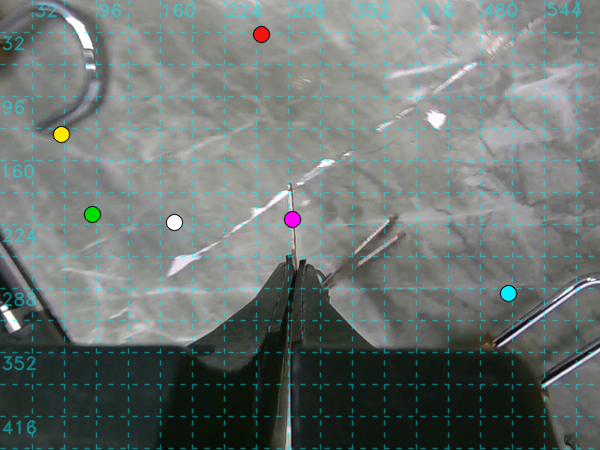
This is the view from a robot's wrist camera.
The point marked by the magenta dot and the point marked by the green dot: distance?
12.2 cm
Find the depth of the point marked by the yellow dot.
22.3 cm
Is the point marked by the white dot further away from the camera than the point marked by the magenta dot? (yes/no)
yes
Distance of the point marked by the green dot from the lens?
23.0 cm
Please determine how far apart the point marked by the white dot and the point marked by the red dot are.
9.8 cm
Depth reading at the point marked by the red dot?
16.4 cm
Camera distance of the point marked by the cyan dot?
15.2 cm
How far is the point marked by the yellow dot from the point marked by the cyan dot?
22.9 cm
